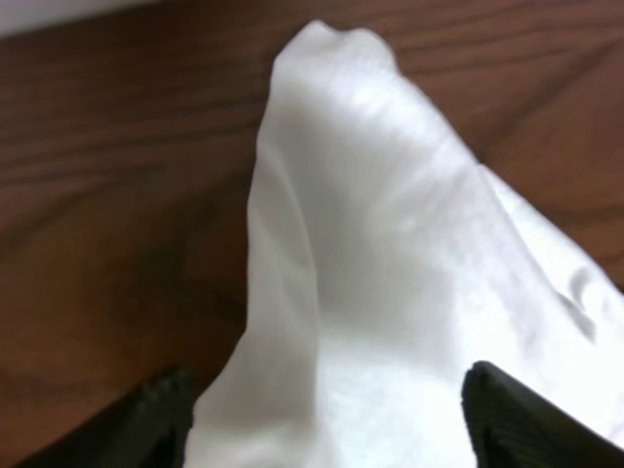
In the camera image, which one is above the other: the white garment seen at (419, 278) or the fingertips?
The white garment seen at (419, 278).
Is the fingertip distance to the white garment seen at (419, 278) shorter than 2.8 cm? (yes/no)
No.
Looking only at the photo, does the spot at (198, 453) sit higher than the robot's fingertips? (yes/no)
No.
